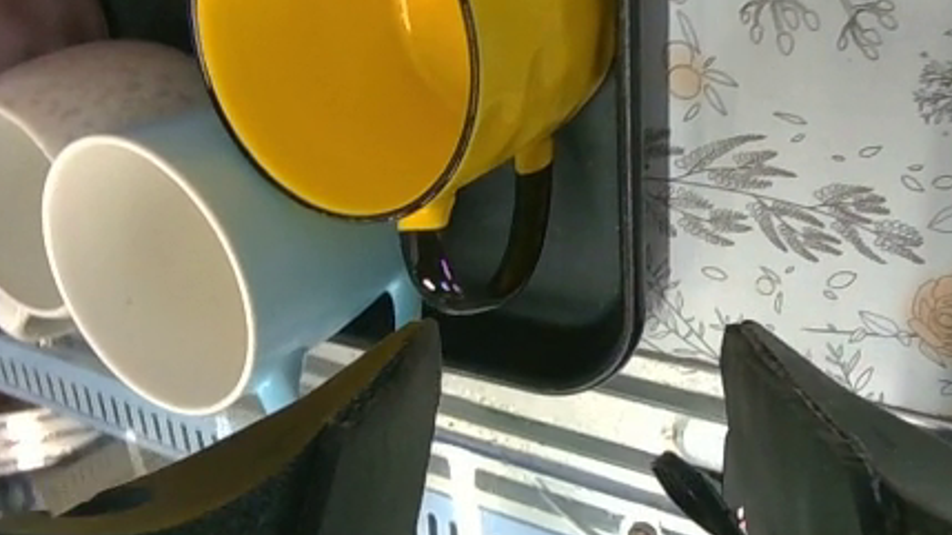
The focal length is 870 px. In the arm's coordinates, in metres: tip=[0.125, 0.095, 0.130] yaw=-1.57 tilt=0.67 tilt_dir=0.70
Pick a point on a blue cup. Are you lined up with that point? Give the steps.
Blue cup: pixel (200, 276)
Spot straight below the gripper: (780, 139)
Gap right in the picture ~ -0.166 m
Gap up in the picture ~ -0.047 m
Picture right, in the arm's axes = (cos(yaw), sin(yaw)) = (cos(-1.57), sin(-1.57)) = (0.001, -1.000)
Picture up, in the arm's axes = (-sin(yaw), cos(yaw)) = (1.000, 0.001)
Move = gap right * picture right + gap up * picture up = -0.166 * (0.001, -1.000) + (-0.047) * (1.000, 0.001) = (-0.047, 0.166) m
Goal = tip + move = (0.125, 0.095) + (-0.047, 0.166) = (0.078, 0.261) m
Length of the move = sqrt((-0.047)**2 + 0.166**2) = 0.173 m
Lined up (within 0.02 m)? 0.173 >= 0.02, so no
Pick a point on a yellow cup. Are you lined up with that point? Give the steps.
Yellow cup: pixel (402, 9)
Spot straight below the gripper: (780, 139)
Gap right in the picture ~ -0.124 m
Gap up in the picture ~ 0.032 m
Picture right, in the arm's axes = (cos(yaw), sin(yaw)) = (cos(-1.57), sin(-1.57)) = (0.001, -1.000)
Picture up, in the arm's axes = (-sin(yaw), cos(yaw)) = (1.000, 0.001)
Move = gap right * picture right + gap up * picture up = -0.124 * (0.001, -1.000) + 0.032 * (1.000, 0.001) = (0.032, 0.124) m
Goal = tip + move = (0.125, 0.095) + (0.032, 0.124) = (0.157, 0.219) m
Length of the move = sqrt(0.032**2 + 0.124**2) = 0.128 m
Lined up (within 0.02 m)? 0.128 >= 0.02, so no
